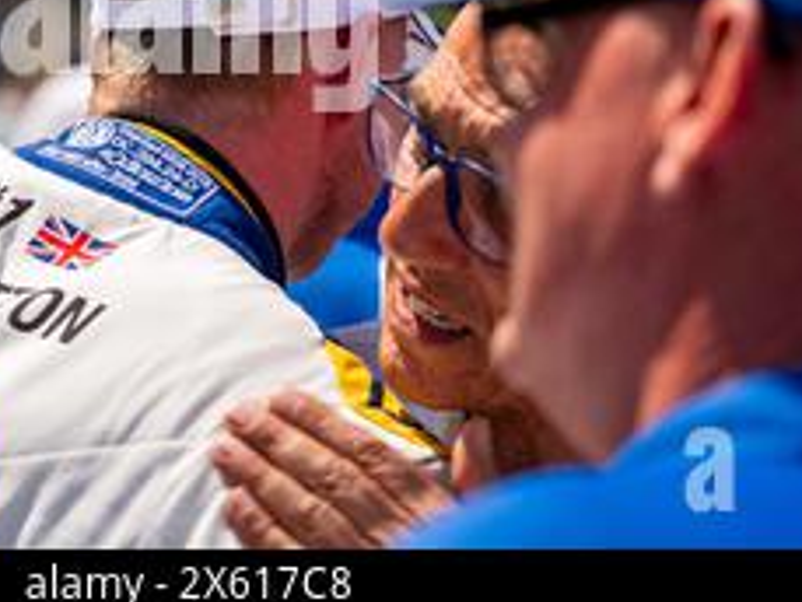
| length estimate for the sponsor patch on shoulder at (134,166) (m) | 0.09 |
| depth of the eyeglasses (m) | 1.39 |
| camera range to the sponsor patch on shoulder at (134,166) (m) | 1.38 |
